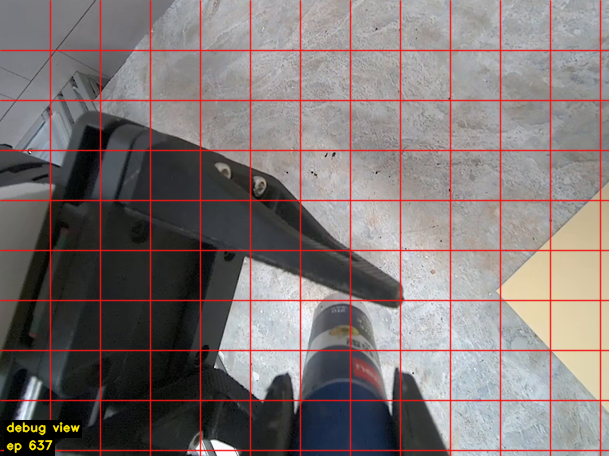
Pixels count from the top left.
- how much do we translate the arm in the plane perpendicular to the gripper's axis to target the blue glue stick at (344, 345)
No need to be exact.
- Right 1 millimetre, up 3 millimetres.
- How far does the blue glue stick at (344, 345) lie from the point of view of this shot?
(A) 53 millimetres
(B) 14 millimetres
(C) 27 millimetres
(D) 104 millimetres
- D
